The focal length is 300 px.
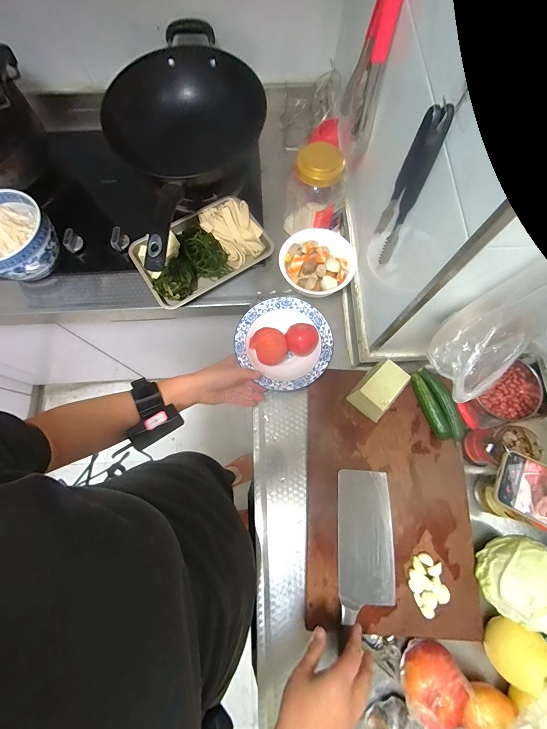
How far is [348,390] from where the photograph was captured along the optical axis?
550 millimetres

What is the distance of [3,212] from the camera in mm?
576

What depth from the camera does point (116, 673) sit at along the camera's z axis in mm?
196

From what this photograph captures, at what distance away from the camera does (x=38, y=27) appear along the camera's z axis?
837 millimetres

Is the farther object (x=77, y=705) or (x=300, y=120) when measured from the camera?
(x=300, y=120)

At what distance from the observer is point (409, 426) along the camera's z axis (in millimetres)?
535

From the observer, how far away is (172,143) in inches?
28.97

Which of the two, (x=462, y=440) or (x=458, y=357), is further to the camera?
(x=462, y=440)

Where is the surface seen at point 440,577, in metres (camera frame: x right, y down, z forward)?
(0.262, 0.335, 0.471)

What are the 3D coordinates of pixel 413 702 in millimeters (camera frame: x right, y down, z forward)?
(189, 455, 404)

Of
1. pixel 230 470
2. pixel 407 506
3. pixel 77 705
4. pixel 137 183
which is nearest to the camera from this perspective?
pixel 77 705

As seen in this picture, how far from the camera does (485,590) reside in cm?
44.0

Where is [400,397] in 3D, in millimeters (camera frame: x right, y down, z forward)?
(232, 61, 547)

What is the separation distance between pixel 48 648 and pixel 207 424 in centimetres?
115.9

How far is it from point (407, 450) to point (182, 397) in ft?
1.282

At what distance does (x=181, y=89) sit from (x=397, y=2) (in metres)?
0.478

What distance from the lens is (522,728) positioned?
361 millimetres

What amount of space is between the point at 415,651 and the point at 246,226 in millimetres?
779

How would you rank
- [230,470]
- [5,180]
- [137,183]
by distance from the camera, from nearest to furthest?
[5,180]
[137,183]
[230,470]

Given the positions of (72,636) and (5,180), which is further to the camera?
(5,180)

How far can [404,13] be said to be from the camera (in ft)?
1.272

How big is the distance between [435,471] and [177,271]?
1.941ft

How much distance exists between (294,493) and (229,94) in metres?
0.966
